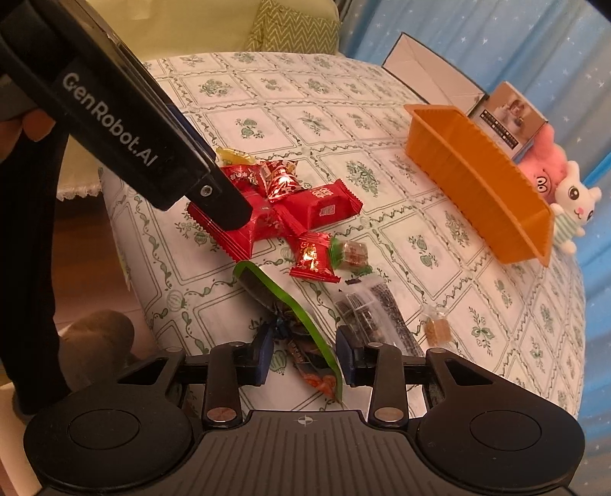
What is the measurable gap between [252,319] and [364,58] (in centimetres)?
145.5

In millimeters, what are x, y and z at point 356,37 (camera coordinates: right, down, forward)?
(267, -1166, 1110)

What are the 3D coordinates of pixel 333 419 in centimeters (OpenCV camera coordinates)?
(0.6, 3.4, 5.6)

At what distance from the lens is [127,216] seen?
178 mm

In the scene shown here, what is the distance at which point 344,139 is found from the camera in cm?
31.9

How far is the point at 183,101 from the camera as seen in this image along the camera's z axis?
26.1 centimetres

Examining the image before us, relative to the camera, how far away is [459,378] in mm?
73

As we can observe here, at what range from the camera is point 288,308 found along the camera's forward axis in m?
0.147

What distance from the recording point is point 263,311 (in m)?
0.175

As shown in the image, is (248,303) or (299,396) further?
(248,303)

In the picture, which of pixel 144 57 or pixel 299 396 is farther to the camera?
pixel 144 57

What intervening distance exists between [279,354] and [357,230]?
129 mm

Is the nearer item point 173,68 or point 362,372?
point 362,372

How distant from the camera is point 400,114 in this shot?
437 millimetres

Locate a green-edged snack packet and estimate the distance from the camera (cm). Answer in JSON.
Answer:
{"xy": [301, 336], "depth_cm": 14.8}

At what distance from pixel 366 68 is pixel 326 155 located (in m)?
0.435

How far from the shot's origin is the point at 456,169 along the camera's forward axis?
300mm

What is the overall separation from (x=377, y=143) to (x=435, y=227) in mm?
140
